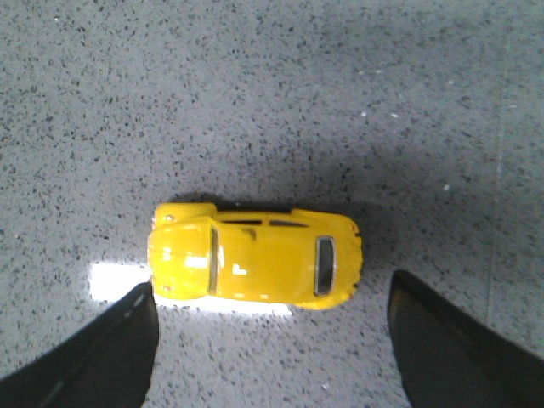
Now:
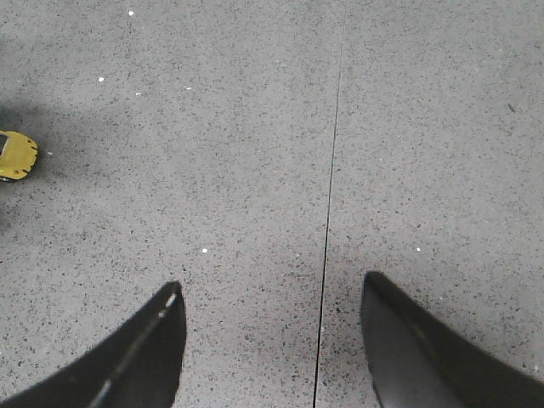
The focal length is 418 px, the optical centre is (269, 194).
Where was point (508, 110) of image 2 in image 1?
out of view
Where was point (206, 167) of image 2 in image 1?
[265, 113]
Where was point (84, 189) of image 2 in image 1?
[56, 167]
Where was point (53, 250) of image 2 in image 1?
[33, 280]
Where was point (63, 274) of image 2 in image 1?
[59, 319]
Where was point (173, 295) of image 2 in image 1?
on the gripper
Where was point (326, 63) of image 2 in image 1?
out of view
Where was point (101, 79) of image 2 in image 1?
out of view
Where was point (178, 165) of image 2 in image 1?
[215, 112]
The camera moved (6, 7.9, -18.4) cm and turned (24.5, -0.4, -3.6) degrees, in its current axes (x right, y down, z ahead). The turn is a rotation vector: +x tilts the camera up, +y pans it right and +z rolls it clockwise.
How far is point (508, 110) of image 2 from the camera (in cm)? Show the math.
In image 1: out of view, so can't triangulate
Depth ~ 41.4 cm
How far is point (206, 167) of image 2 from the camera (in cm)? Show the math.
In image 1: (265, 113)
Lens distortion: small
Without the rotation = (265, 113) rotated by (-24.5, 0.4, 3.6) degrees = (267, 294)
Shift in y = 294 - 167 = 127 px
Pixels from centre = 294 - 194 = 100 px
Depth = (focal length * move down - pixels from centre * move ahead) / shift = (418 * 7.9 - 100 * (-18.4)) / 127 = (3302.2 - (-1840)) / 127 = 5142.2 / 127 = 40.5 cm
